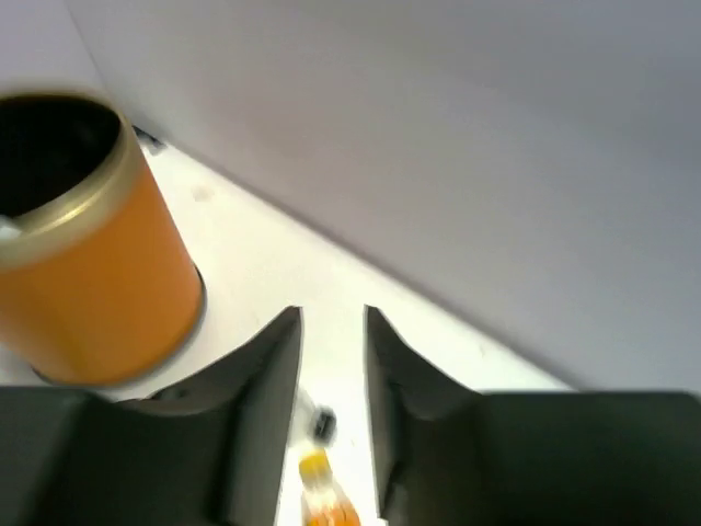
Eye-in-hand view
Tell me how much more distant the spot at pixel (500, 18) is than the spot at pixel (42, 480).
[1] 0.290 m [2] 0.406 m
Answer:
1
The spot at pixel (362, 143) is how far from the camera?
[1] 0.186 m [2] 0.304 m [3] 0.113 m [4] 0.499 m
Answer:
4
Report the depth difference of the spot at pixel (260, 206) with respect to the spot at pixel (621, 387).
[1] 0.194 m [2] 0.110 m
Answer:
1
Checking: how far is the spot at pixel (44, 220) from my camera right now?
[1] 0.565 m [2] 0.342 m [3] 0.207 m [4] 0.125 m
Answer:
2
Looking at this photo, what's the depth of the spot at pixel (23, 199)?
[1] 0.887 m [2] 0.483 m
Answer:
2
